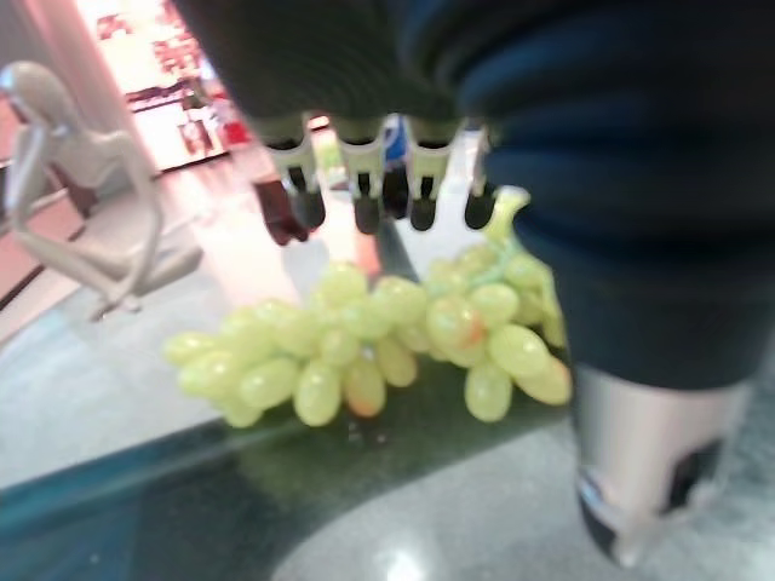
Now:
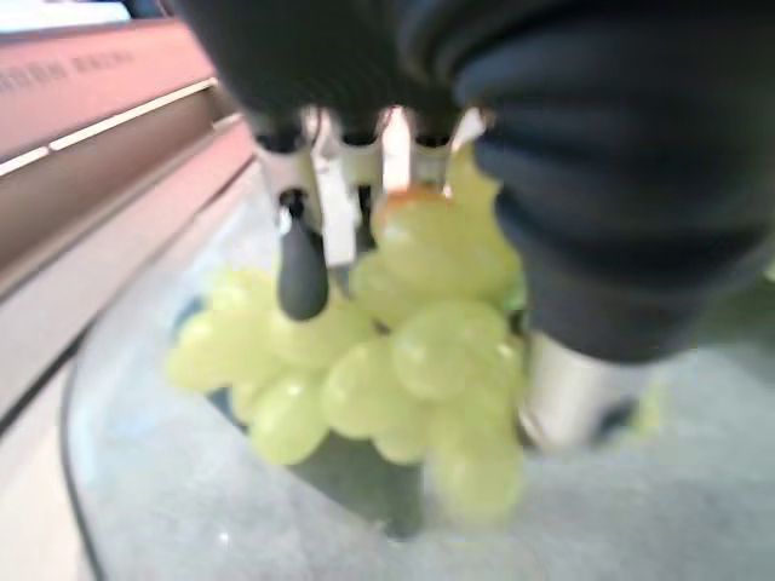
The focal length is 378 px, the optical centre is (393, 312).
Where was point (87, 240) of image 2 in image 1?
out of view
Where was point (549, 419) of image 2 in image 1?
on the gripper
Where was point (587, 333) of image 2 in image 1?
on the gripper
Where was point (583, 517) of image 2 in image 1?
out of view
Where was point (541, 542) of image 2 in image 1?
out of view
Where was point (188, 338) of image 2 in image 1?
moved
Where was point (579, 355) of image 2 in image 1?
on the gripper
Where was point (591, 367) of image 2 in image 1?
on the gripper
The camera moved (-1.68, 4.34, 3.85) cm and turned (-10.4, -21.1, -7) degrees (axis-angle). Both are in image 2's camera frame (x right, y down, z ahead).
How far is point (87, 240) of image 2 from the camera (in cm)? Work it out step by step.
Same point in image 1: out of view, so can't triangulate
Estimated depth: about 121.4 cm
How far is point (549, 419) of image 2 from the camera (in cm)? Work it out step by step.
Same point in image 1: it moves with the camera, so can't triangulate
Estimated depth: about 8.2 cm
